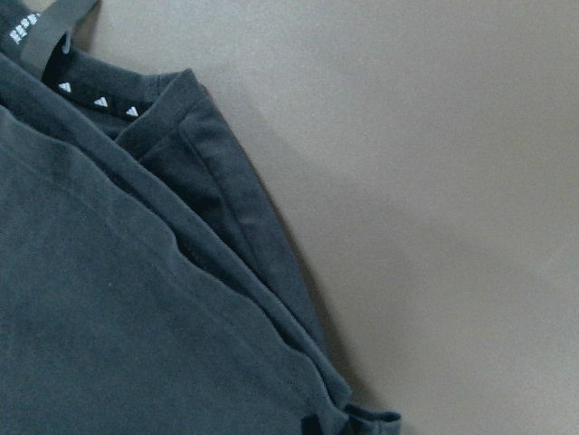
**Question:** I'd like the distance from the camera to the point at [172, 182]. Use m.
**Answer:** Close to 0.205 m.

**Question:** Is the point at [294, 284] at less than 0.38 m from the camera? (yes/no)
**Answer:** yes

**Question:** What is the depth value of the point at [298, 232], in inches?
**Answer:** Close to 7.8 in.

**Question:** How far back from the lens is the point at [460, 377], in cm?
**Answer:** Roughly 18.8 cm.

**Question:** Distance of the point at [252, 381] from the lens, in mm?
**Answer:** I'd estimate 191 mm.

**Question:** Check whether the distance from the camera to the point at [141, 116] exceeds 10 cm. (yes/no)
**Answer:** yes

